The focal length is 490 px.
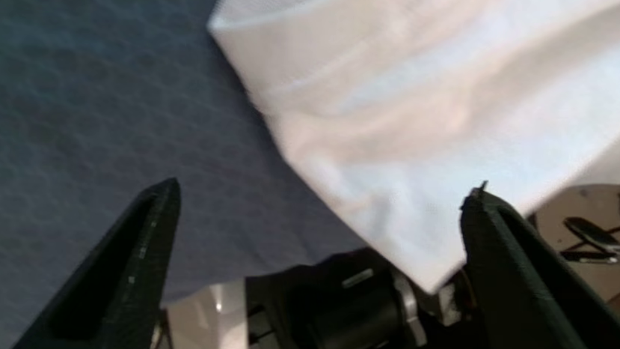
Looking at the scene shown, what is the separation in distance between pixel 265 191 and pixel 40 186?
0.220 feet

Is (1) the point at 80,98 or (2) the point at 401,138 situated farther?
(2) the point at 401,138

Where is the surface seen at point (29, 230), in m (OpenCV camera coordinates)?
(-0.080, 0.016, 0.132)

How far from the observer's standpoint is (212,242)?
16.0cm

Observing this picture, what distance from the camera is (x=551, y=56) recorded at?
0.181 m

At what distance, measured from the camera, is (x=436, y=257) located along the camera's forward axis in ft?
0.572

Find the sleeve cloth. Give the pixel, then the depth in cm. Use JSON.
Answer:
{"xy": [439, 89], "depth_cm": 16.5}

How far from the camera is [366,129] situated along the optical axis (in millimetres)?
160

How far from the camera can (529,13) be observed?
167 mm

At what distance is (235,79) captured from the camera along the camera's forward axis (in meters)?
0.144

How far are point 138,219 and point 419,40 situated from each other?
0.332ft

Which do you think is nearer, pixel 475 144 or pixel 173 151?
pixel 173 151

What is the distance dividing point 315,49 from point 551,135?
106mm

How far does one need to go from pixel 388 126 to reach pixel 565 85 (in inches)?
2.97

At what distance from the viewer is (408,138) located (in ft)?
0.554

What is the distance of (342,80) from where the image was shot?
150 mm

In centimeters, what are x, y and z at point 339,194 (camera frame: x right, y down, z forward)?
(0.9, 0.7, 15.6)

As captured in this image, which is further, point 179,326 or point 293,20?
point 179,326
